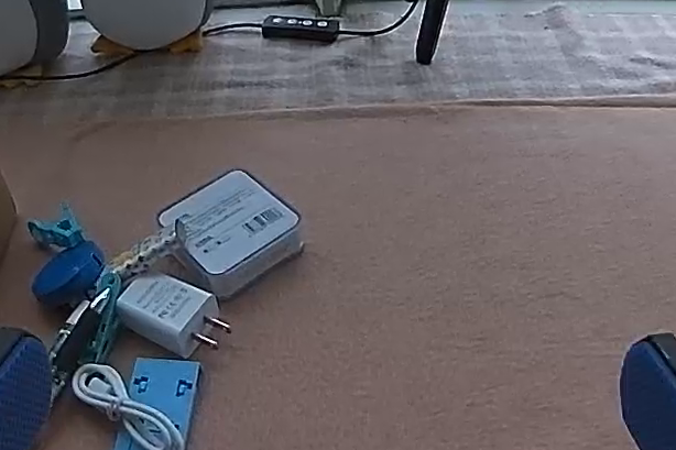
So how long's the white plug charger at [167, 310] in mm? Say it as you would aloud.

Fifty-five millimetres.

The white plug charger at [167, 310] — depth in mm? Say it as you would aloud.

Three hundred fifty-one millimetres.

